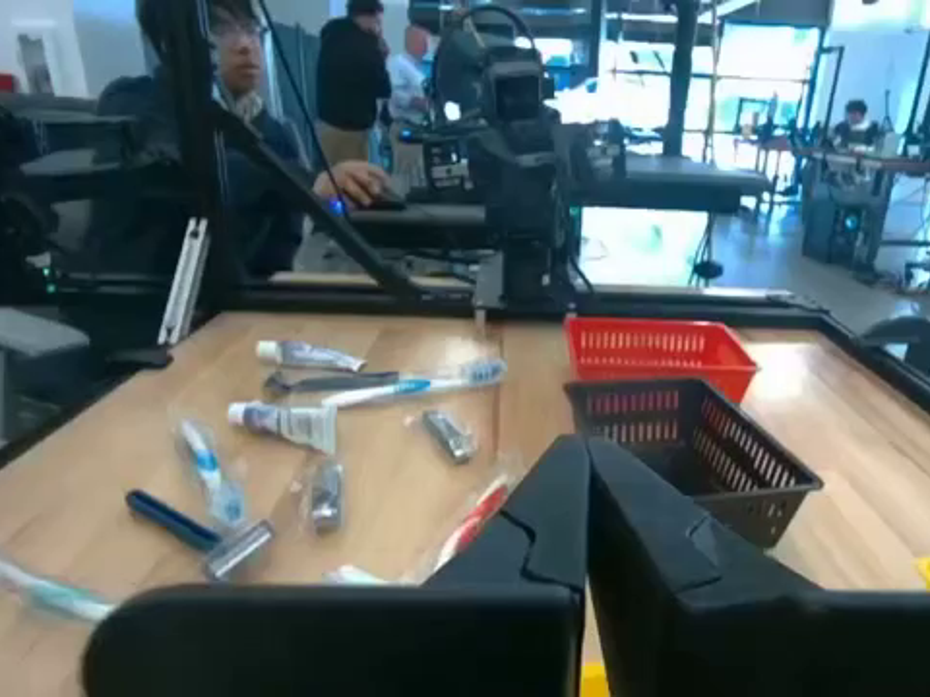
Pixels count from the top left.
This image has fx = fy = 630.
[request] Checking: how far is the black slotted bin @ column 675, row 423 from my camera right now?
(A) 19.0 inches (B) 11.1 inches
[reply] A
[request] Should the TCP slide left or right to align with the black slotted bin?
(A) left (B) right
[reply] B
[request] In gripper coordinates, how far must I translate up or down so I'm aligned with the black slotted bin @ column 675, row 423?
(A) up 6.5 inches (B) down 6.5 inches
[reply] B
